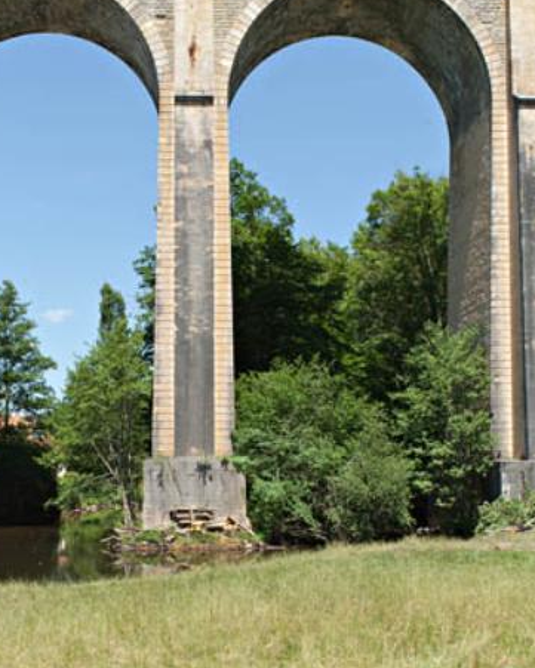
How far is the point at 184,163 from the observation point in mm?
24060

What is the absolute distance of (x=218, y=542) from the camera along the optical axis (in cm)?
2202

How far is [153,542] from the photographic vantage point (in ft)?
71.8

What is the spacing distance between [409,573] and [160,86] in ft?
53.2

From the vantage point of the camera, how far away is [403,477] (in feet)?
72.5

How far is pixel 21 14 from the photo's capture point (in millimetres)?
26226

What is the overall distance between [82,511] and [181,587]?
2829 centimetres

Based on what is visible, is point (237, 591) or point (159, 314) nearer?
point (237, 591)

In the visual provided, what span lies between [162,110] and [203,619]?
1803 cm

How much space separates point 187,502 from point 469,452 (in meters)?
7.41

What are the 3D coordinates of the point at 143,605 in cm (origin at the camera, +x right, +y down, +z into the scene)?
(-151, 328, 1066)

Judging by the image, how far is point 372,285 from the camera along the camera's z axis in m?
39.7

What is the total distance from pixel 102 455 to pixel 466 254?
527 inches

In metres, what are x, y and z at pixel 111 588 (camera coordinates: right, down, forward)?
(-2.34, 3.83, 13.20)

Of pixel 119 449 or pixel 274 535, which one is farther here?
pixel 119 449

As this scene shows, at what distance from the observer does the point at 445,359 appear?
78.6ft

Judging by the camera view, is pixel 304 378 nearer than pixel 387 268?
Yes

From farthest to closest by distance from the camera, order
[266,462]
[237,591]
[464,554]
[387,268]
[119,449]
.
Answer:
[387,268], [119,449], [266,462], [464,554], [237,591]

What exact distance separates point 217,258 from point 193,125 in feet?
12.3

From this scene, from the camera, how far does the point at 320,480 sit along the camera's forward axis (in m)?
22.8

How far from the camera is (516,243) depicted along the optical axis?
24.5 meters

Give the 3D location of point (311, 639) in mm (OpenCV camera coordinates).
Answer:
(382, 2680, 7872)

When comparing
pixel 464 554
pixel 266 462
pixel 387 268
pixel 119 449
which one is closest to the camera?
pixel 464 554
